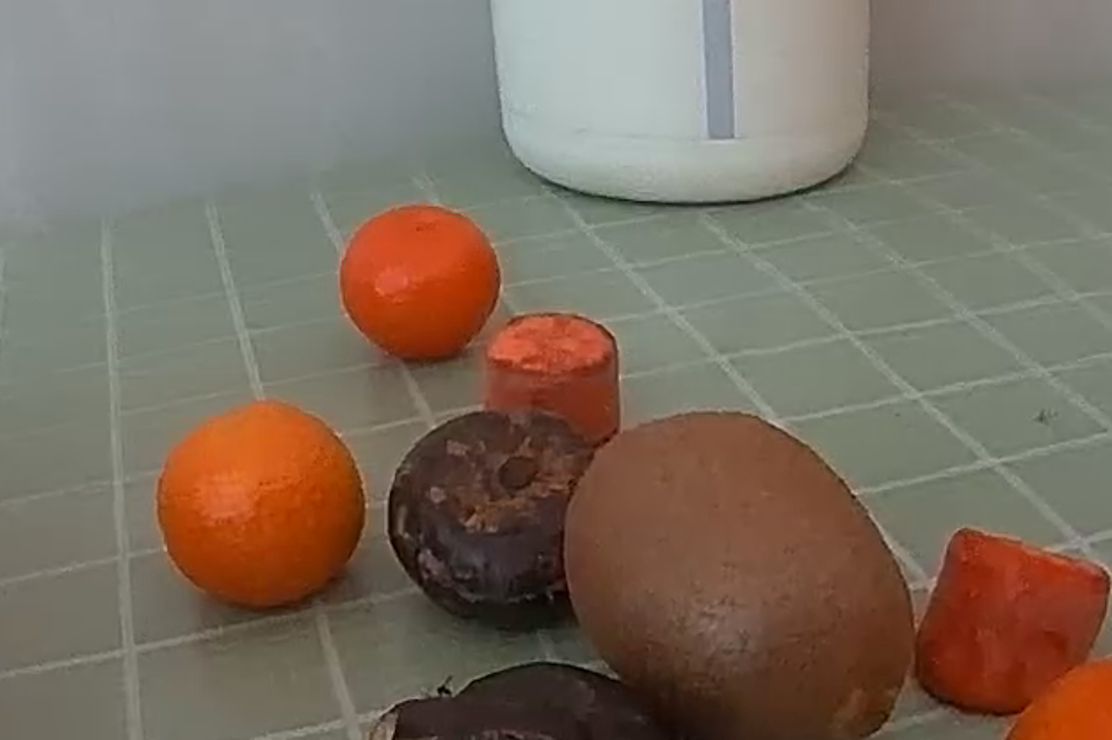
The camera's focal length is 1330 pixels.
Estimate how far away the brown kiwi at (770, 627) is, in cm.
20.3
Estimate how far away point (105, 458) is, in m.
0.32
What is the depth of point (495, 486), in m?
0.24
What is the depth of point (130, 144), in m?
0.49
